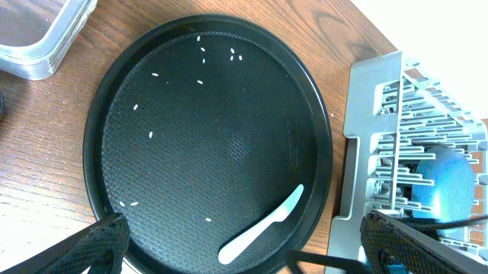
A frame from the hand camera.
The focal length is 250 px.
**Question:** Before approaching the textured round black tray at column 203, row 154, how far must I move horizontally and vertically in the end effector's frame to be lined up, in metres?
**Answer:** 0.053 metres left and 0.086 metres down.

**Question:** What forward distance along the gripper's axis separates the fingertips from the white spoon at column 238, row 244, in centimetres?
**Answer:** About 16.2 centimetres.

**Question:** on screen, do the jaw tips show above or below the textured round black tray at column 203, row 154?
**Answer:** Below.

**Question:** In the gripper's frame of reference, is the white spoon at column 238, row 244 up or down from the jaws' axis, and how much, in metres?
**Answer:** 0.201 metres down.

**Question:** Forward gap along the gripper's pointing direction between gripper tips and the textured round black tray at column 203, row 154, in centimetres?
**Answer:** About 20.3 centimetres.

